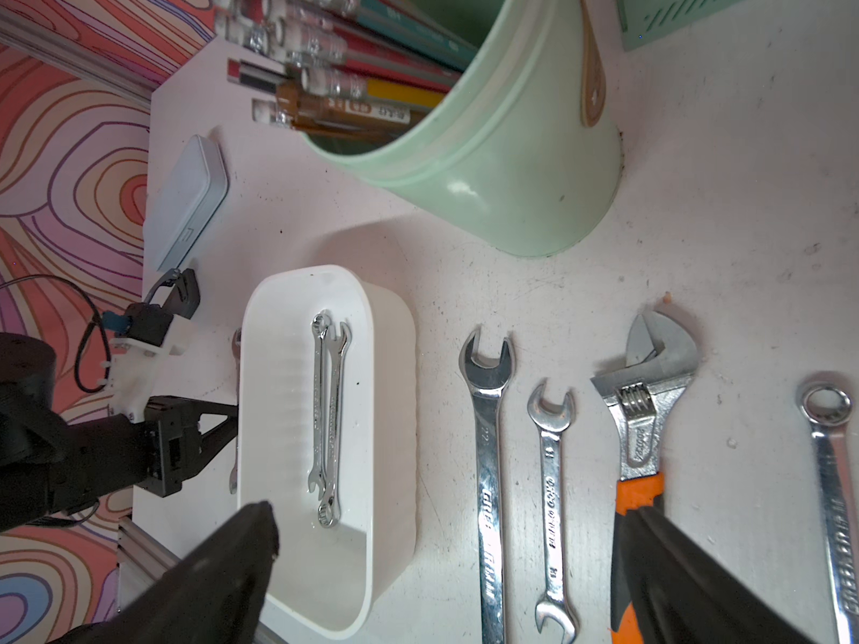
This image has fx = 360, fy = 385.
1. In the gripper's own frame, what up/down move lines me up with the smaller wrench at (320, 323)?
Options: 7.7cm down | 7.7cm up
7.7cm down
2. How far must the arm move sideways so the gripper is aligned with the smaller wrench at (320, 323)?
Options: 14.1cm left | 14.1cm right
14.1cm left
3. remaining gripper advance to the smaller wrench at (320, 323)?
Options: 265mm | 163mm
265mm
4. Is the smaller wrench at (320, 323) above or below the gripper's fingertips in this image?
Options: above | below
above
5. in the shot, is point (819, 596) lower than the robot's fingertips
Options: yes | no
yes
